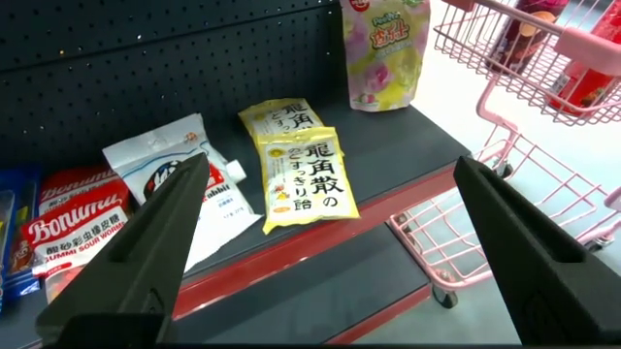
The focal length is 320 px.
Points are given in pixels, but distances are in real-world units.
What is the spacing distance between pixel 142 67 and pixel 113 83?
49mm

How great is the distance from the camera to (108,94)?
480mm

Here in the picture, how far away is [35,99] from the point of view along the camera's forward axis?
439mm

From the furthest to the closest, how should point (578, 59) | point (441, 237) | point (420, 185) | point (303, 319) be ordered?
point (441, 237) → point (303, 319) → point (420, 185) → point (578, 59)

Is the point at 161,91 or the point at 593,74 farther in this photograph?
the point at 161,91

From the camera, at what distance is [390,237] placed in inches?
34.47

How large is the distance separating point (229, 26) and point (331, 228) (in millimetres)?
351

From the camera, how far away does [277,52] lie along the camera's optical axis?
56.6 centimetres

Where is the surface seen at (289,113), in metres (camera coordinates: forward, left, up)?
(0.582, 0.036, 0.124)

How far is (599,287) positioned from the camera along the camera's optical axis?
0.237 feet

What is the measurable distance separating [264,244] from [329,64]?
394 mm

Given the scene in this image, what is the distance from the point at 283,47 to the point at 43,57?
347mm

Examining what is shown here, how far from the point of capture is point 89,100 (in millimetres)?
475

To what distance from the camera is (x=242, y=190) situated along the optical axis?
477 millimetres

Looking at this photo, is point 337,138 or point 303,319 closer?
point 337,138

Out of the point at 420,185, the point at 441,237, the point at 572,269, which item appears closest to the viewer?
the point at 572,269

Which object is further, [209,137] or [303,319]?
[303,319]

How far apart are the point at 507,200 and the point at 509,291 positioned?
0.092 feet

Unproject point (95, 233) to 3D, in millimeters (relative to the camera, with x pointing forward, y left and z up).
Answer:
(387, 261, -62)

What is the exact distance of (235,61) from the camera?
541 mm

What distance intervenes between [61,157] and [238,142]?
0.912 feet

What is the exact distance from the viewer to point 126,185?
0.434 metres

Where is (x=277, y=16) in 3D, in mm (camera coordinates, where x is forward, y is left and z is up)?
(524, 52, 273)
